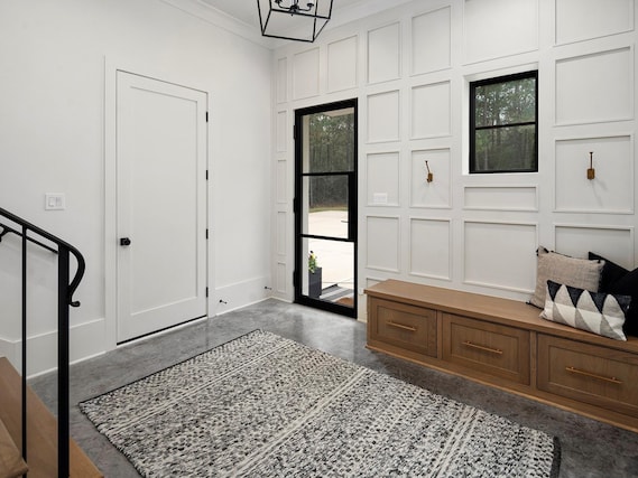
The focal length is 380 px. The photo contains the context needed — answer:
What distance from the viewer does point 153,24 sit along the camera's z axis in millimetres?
3458

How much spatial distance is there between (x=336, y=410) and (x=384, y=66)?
3.13 m

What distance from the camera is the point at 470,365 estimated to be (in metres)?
2.78

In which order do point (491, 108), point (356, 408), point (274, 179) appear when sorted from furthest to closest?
point (274, 179)
point (491, 108)
point (356, 408)

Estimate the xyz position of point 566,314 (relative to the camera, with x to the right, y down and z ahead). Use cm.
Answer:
(157, 48, 238)

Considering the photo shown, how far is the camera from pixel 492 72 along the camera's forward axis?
3133 mm

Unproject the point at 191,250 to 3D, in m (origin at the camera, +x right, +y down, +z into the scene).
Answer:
(-1.31, 0.12, 3.90)

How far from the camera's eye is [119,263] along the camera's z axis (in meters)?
3.33

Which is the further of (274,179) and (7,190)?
(274,179)

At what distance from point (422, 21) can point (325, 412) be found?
11.1 feet

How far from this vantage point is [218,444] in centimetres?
204

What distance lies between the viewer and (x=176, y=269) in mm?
3781

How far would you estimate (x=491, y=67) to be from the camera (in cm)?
311

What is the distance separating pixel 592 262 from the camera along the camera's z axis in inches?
101

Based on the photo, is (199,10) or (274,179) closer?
(199,10)

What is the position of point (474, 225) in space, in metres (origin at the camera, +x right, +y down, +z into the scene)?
(1.36, -0.12, 3.27)

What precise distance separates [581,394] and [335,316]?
7.75 feet

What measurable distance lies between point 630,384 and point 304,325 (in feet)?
8.60

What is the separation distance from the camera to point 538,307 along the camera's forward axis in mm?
2801

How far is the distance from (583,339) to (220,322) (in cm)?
315

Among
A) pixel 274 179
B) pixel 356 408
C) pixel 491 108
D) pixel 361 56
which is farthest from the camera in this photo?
pixel 274 179

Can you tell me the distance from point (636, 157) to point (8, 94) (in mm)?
4324

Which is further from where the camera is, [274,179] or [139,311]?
[274,179]
